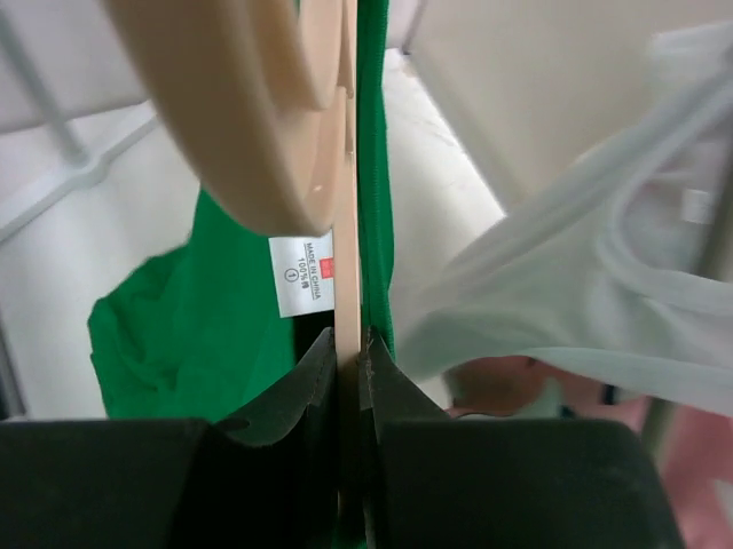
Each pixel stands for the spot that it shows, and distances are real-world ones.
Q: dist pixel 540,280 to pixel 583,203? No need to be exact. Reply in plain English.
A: Estimated: 7 cm.
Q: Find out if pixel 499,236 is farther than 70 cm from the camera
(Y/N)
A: N
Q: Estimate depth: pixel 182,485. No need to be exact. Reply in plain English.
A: 3 cm from the camera.
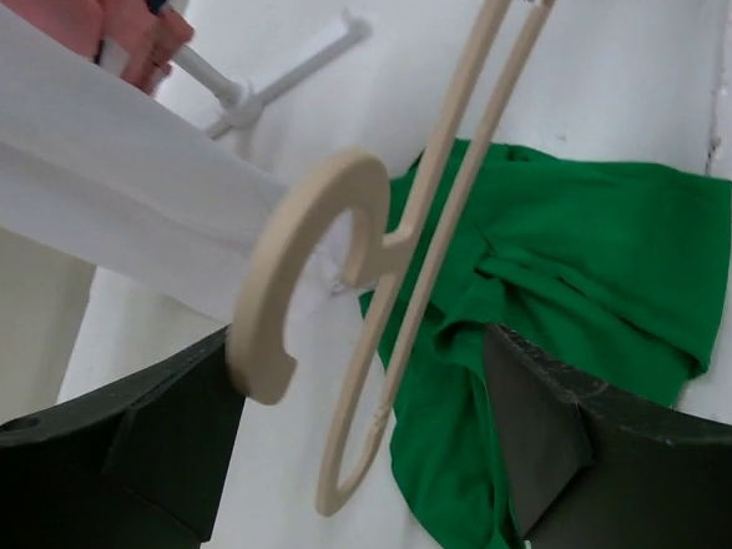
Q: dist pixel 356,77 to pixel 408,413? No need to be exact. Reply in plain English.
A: Estimated: 38 cm.
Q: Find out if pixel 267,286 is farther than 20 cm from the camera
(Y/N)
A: N
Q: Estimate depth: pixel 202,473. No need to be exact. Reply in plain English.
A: 11 cm from the camera.
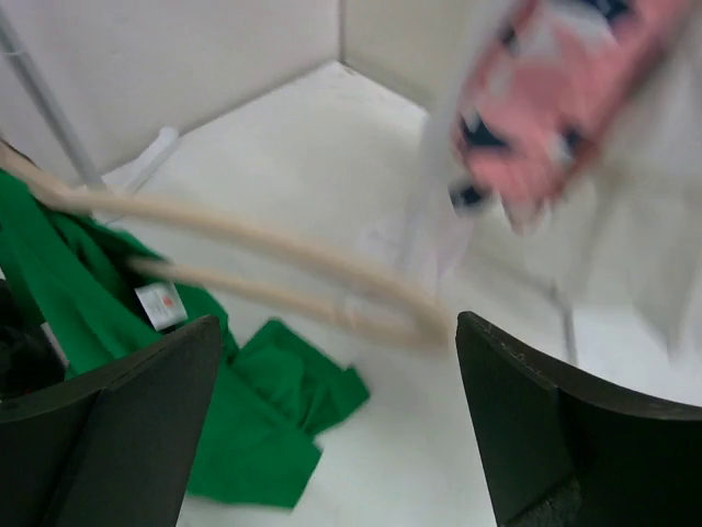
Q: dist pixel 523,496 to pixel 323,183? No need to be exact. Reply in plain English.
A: Estimated: 65 cm.
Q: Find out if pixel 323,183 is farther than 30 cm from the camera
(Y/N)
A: Y
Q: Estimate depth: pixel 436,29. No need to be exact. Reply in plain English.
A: 76 cm from the camera.
